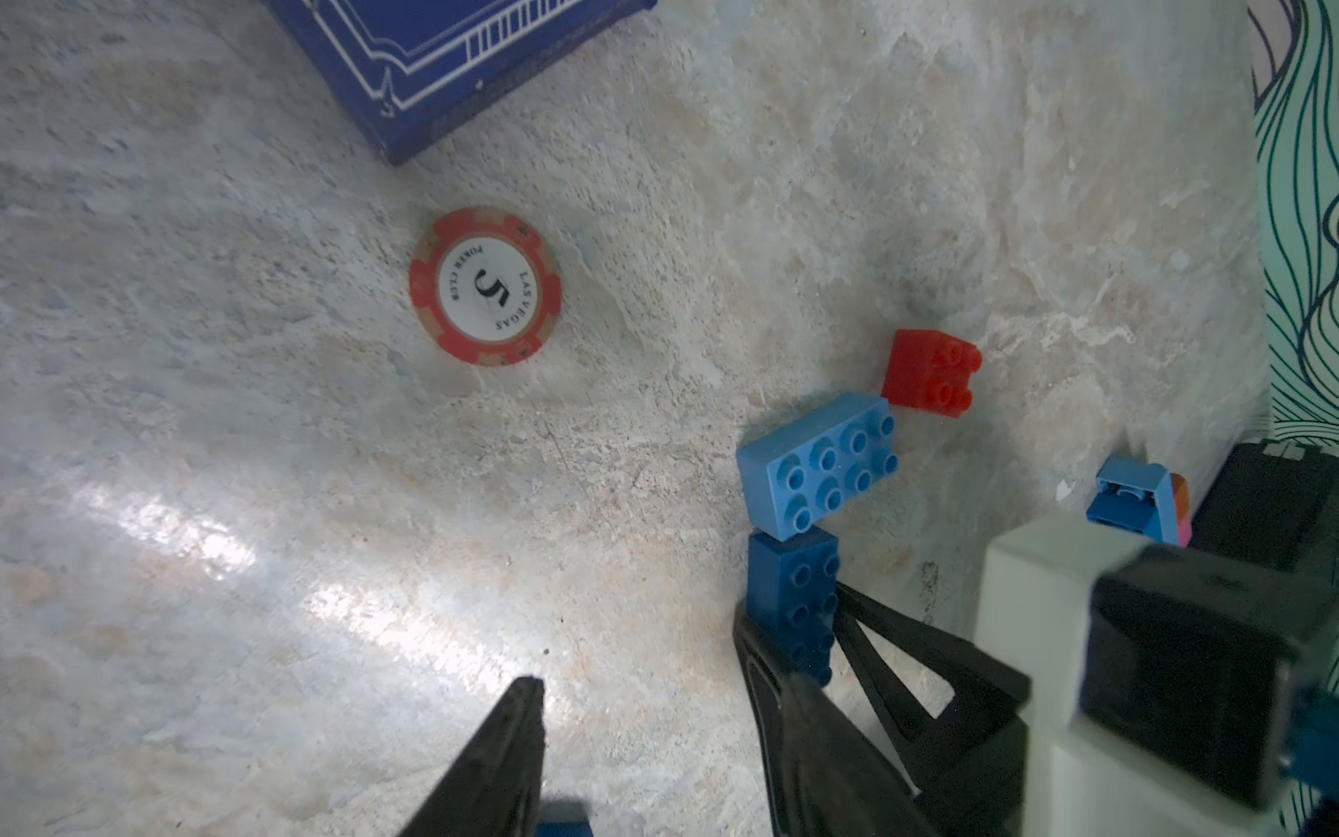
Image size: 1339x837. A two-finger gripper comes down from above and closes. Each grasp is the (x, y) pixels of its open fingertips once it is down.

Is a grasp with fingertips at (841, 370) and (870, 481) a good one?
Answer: Yes

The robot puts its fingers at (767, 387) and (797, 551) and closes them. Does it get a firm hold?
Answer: No

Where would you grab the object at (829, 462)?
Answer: [[723, 478], [877, 386]]

